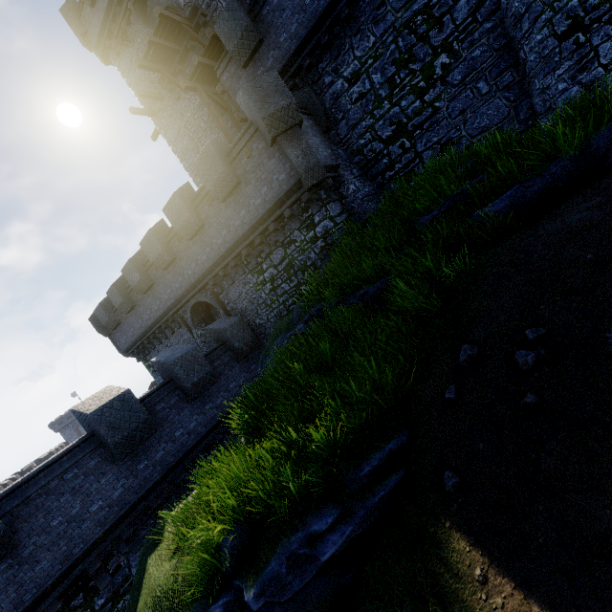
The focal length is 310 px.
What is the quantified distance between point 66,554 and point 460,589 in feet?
33.0

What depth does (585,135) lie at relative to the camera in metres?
5.53

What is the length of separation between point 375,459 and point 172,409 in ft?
30.2

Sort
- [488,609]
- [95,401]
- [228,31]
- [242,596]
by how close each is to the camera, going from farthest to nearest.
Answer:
[228,31], [95,401], [242,596], [488,609]

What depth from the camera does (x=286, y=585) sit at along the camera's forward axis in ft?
14.3

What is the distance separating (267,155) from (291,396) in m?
8.95

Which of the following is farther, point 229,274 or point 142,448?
point 229,274

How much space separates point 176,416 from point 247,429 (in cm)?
638

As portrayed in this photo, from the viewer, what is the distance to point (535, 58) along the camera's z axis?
8.85 m

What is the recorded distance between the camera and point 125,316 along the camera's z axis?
2075 cm

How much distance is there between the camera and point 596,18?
767cm

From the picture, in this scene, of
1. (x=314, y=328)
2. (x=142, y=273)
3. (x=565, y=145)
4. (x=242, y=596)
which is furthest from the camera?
(x=142, y=273)

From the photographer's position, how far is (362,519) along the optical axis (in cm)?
448

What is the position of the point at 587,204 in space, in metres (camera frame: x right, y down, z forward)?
(4.83, -1.75, 5.25)

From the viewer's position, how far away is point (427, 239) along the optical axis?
7414mm

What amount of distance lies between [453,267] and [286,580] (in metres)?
6.20

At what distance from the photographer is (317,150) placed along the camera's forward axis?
11.6 m

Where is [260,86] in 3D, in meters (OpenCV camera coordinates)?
(-1.52, -7.34, 10.23)

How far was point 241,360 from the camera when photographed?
14.4m

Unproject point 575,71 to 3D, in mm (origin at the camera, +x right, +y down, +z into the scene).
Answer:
(7209, -6287, 8195)

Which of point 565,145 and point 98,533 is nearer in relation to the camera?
point 565,145

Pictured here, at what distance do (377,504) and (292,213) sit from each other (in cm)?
1005

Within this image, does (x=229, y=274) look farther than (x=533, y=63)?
Yes
